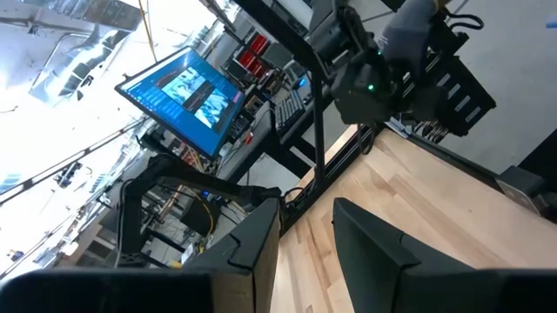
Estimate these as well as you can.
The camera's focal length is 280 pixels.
Q1. What is the distance between the camera and the spot at pixel (251, 49)? Give it in meters. Number only.
A1. 4.22

Q2. Estimate how far from the lens the spot at pixel (525, 43) is. Give it in meters. Number only.
A2. 1.59

Q3. What depth would a depth sensor at the camera report for the spot at pixel (270, 262)? Give it in meters. Number only.
A3. 0.08

Q4. Does the camera see the spot at pixel (365, 225) at a greater distance than the spot at pixel (50, 25)?
A4. No

